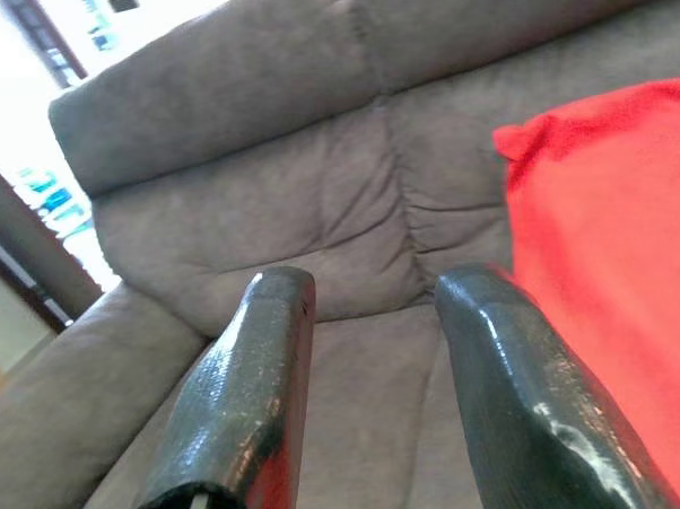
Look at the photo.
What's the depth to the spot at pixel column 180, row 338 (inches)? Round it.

34 inches

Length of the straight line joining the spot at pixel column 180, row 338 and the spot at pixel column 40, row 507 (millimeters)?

331 millimeters

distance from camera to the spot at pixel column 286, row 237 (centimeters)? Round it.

76 centimeters

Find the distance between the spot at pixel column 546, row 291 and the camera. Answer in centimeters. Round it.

45 centimeters

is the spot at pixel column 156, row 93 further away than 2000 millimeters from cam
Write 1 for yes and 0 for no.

0

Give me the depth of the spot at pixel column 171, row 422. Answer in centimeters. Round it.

6 centimeters

